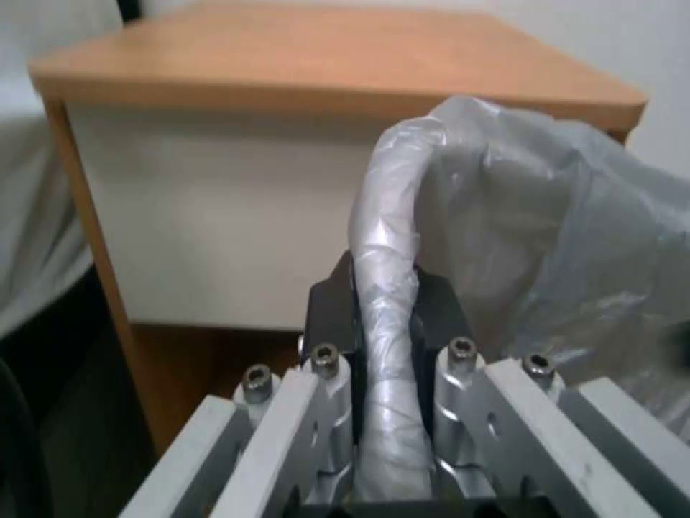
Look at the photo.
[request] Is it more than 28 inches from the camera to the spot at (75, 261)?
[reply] nope
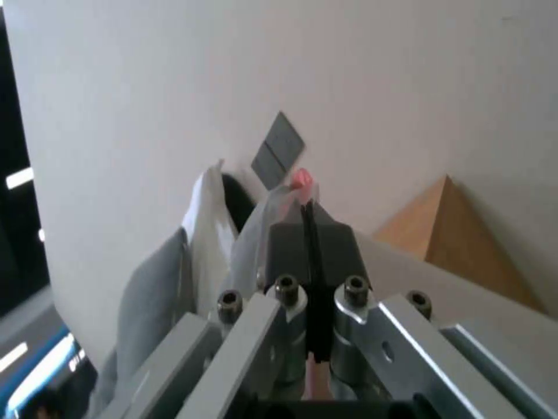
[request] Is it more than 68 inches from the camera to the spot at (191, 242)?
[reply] nope
